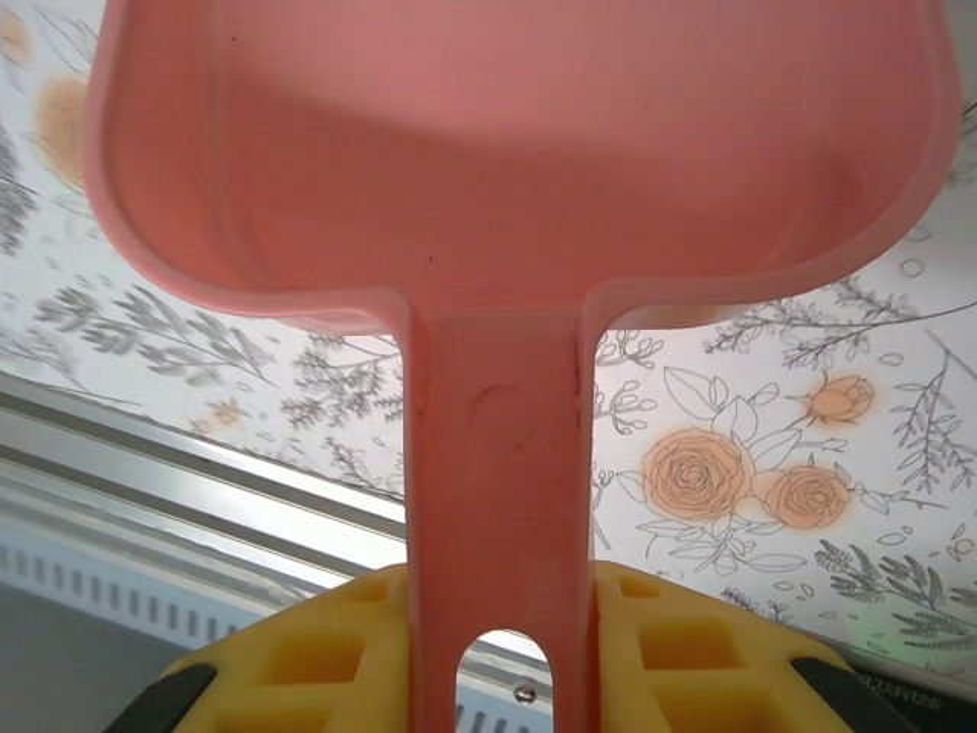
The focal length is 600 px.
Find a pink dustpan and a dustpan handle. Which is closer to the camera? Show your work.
Pink dustpan: pixel (486, 179), depth ~ 12.5 cm
Dustpan handle: pixel (499, 385), depth ~ 7.5 cm
Compare the depths: 7.5 < 12.5
Closer: dustpan handle
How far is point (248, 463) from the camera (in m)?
0.259
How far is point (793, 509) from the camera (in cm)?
22.0
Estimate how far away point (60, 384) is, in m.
0.265
